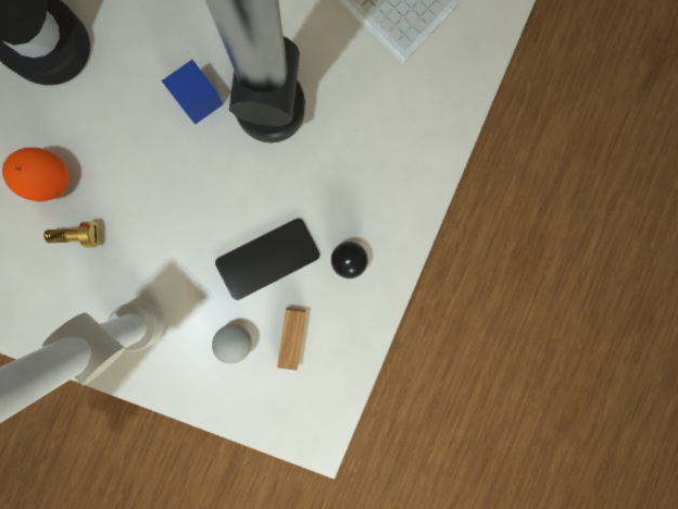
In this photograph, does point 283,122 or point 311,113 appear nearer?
point 283,122

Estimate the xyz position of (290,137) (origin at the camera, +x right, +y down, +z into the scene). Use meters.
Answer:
(-0.076, -0.181, 0.609)

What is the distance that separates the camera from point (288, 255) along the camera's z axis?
60.1 centimetres

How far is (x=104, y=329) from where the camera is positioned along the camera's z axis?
17.55 inches

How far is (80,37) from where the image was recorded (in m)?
0.552

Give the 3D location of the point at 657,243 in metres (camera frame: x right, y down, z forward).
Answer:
(1.093, -0.039, 1.350)

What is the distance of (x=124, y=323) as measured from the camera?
0.500m

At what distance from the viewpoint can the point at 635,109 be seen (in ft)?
4.402

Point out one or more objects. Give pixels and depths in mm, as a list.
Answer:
- block (291, 338): 584 mm
- bolt (73, 235): 550 mm
- phone (267, 259): 598 mm
- ball (231, 344): 545 mm

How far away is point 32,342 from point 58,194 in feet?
0.725

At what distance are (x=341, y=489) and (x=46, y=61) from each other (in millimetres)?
1296

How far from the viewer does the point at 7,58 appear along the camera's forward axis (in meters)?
0.536

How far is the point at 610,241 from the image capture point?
1.332 metres

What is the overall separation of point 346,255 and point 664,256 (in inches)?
53.56

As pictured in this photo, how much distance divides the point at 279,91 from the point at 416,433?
114.8 cm

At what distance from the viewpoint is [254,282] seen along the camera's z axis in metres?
0.595

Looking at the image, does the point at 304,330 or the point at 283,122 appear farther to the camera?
the point at 304,330

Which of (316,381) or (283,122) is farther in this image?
(316,381)
